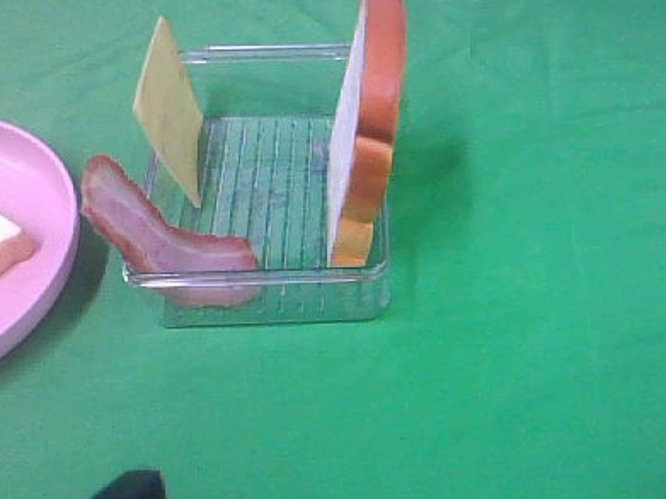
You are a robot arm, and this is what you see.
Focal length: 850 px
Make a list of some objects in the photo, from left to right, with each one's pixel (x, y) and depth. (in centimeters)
1. pink ham slice: [114, 206], 42.1 cm
2. wire dish rack: [263, 176], 53.5 cm

